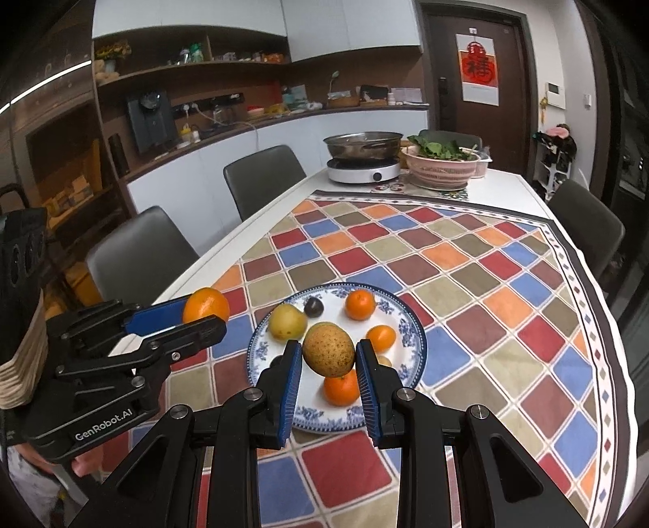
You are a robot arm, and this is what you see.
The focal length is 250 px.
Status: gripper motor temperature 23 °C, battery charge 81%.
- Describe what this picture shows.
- A gripper holds a brown, rounded item above a plate of fruit on a table with a colourful checked covering, with grey chairs and kitchen cabinets behind.
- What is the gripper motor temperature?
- 23 °C
- The white desk located at x=503, y=183 further away than the checkered cloth located at x=467, y=284?
- Yes.
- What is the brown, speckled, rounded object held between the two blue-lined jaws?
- It looks like a potato.
- Say which is more distant from the camera: the spot at pixel x=319, y=487 or the spot at pixel x=425, y=295.
- The spot at pixel x=425, y=295.
- Which lies at a shorter distance from the camera: the spot at pixel x=247, y=304 or the spot at pixel x=290, y=117?
- The spot at pixel x=247, y=304.
- I'm trying to figure out how much farther back the spot at pixel x=273, y=184 is than the spot at pixel x=429, y=143. Any idea in cm? Don't use digits.
- Twenty-one centimetres.
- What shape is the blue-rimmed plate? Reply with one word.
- Round
